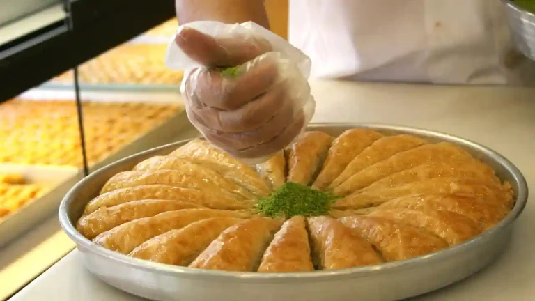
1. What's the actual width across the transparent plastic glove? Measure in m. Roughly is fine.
0.12
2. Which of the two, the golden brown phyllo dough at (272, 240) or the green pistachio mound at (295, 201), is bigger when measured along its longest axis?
golden brown phyllo dough
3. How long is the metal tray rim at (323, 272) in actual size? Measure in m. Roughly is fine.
0.31
